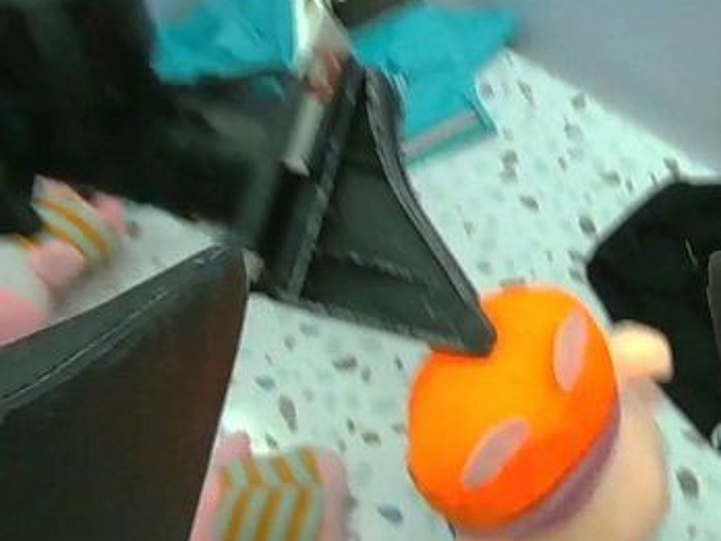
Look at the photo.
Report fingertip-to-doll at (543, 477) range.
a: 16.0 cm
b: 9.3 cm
a: 16.0 cm
